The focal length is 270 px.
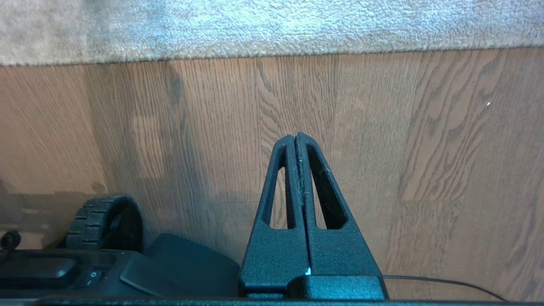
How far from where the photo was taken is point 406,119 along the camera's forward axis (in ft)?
1.477

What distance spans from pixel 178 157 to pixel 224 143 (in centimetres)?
9.4

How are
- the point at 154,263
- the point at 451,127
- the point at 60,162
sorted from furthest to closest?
the point at 60,162
the point at 451,127
the point at 154,263

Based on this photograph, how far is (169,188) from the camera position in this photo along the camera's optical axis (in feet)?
1.751

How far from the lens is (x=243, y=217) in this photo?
1.813 feet

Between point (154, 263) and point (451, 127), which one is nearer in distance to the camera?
point (154, 263)

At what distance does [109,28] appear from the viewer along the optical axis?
409 millimetres

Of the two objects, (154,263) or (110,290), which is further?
(154,263)

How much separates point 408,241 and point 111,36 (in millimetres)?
648

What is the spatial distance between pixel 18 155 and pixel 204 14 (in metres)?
0.454

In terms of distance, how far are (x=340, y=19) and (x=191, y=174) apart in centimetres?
36.5

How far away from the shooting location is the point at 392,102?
1.444ft

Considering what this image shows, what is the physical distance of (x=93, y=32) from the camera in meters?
0.411

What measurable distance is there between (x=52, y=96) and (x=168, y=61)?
219 millimetres

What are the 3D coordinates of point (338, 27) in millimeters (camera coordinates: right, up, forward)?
(94, 186, 394)

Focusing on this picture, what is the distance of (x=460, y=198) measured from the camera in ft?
1.677

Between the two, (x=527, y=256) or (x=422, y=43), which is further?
(x=527, y=256)

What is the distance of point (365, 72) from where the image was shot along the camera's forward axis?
0.423 m

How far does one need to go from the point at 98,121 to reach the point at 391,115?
508mm

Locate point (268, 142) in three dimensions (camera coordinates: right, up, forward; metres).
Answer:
(-0.008, 0.023, 0.482)

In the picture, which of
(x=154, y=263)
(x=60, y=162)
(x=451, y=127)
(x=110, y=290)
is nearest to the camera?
(x=110, y=290)

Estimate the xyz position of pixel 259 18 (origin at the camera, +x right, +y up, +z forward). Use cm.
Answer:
(-2.1, 19.9, 39.5)

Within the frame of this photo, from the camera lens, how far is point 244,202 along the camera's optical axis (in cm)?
53.8
